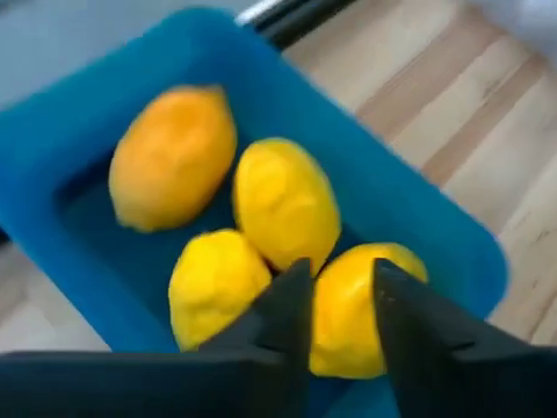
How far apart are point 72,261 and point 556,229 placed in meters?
0.259

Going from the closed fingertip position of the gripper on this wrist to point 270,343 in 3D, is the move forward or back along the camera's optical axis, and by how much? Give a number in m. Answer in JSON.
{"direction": "back", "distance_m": 0.048}

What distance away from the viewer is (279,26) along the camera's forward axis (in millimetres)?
243

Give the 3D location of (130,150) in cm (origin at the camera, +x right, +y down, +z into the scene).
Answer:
(-6.3, -2.5, 16.7)

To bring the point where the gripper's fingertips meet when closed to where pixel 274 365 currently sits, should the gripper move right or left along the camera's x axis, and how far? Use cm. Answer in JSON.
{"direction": "left", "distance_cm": 2.0}

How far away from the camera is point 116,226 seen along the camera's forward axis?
20.3 cm

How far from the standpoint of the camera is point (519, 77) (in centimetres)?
26.0

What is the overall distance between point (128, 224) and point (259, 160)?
0.216ft

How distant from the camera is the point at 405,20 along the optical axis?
10.83 inches

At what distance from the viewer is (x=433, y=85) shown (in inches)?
9.97

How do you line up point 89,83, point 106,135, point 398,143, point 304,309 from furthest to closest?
point 398,143 → point 106,135 → point 89,83 → point 304,309

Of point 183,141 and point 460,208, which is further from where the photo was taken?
point 183,141

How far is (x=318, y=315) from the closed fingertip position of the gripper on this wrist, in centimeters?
5.3

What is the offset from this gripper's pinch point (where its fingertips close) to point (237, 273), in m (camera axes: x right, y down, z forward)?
(-0.036, 0.006, 0.043)

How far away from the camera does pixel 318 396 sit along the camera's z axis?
175 mm

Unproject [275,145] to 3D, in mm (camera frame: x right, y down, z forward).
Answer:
(-1, -30, 182)

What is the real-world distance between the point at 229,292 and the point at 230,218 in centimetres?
6.6

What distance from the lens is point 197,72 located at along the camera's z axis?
0.647 feet

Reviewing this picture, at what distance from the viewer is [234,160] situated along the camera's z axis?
0.702 ft

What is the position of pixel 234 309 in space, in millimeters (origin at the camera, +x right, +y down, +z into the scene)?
(-16, 39, 146)

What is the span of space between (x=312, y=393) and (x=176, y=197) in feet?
0.362

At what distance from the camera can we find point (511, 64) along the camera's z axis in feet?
0.869

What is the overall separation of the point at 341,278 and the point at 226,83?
120 millimetres

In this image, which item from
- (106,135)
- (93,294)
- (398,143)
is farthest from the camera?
(398,143)

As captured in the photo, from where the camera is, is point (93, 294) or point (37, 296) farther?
point (37, 296)

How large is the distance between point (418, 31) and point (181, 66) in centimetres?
18.4

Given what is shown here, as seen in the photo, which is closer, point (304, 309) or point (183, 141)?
point (304, 309)
